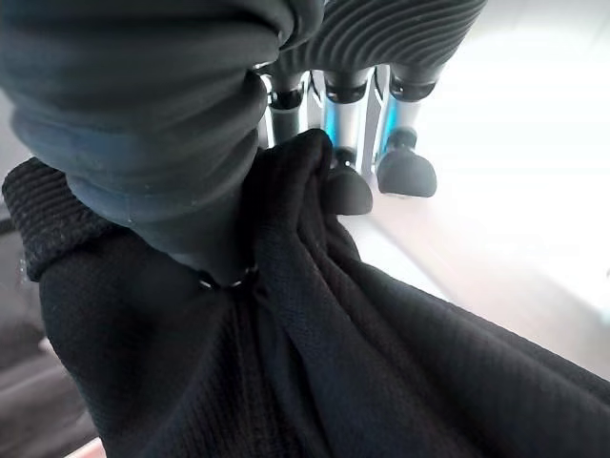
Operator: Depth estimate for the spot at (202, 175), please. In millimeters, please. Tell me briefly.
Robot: About 60 mm from the camera.
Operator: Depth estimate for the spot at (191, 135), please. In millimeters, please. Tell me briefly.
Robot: About 54 mm from the camera.
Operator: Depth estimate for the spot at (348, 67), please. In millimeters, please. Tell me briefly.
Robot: About 92 mm from the camera.
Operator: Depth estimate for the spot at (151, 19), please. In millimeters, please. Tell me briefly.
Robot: About 42 mm from the camera.
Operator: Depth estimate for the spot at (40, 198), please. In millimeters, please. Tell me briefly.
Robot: About 76 mm from the camera.
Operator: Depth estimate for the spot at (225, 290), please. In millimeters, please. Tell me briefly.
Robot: About 83 mm from the camera.
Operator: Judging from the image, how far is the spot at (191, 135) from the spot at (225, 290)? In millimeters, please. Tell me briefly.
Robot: Best guess: 43 mm.
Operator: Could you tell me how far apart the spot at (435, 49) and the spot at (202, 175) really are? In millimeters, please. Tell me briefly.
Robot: ~76 mm
